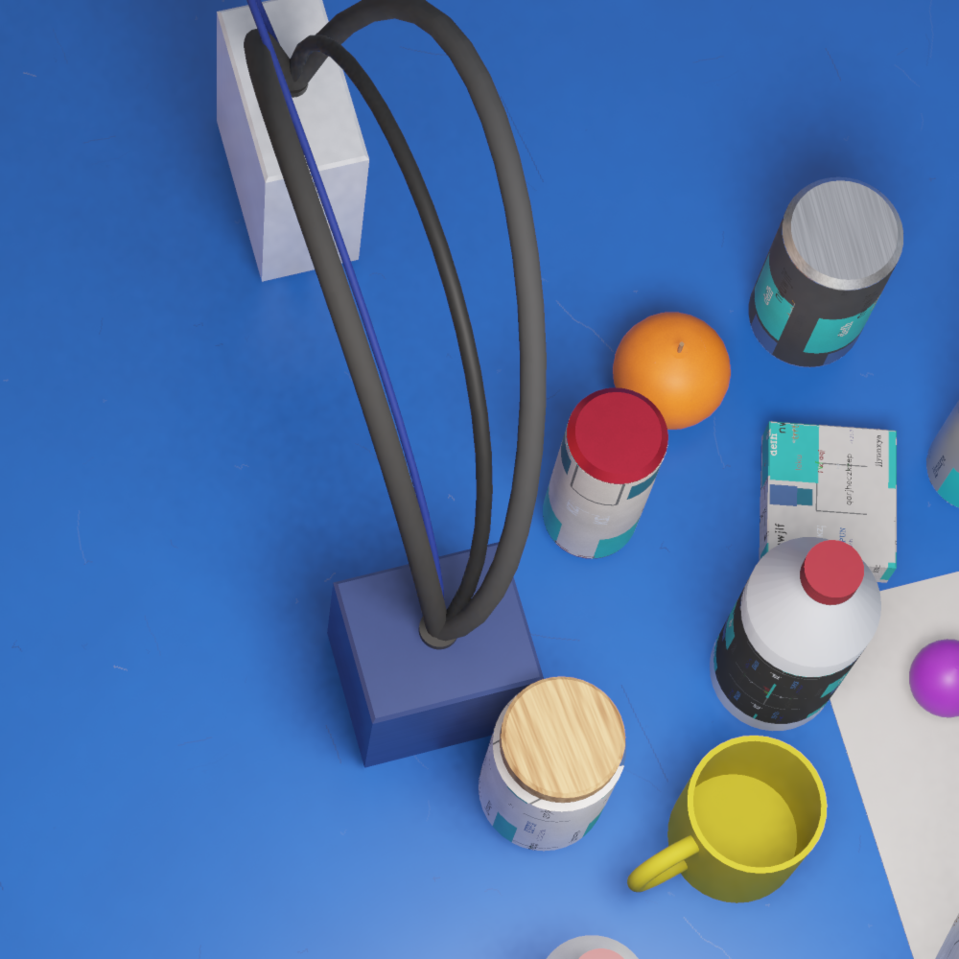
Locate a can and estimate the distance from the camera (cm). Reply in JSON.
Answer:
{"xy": [825, 271], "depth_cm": 166.4}

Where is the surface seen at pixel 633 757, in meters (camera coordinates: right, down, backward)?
(0.083, 0.151, -1.694)

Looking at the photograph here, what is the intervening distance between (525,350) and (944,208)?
0.437 metres

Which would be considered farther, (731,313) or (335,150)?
(731,313)

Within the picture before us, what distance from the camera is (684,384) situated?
1708mm

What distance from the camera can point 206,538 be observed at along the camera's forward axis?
1716 millimetres

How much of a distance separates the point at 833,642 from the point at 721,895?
0.559ft

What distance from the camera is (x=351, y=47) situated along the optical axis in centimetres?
182.2

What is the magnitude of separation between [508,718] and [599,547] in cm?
16.4

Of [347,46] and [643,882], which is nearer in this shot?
[643,882]

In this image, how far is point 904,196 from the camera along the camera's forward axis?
71.60 inches

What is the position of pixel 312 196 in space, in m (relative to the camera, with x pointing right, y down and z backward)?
(-0.076, -0.129, -1.420)

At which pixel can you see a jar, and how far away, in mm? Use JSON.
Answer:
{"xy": [552, 763], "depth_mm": 1568}

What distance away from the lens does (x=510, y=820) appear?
163.0cm

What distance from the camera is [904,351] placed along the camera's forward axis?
1786 millimetres

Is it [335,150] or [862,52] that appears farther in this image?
[862,52]

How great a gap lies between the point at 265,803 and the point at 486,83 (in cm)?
43.0

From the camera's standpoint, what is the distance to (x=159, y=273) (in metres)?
1.765

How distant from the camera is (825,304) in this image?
5.536ft
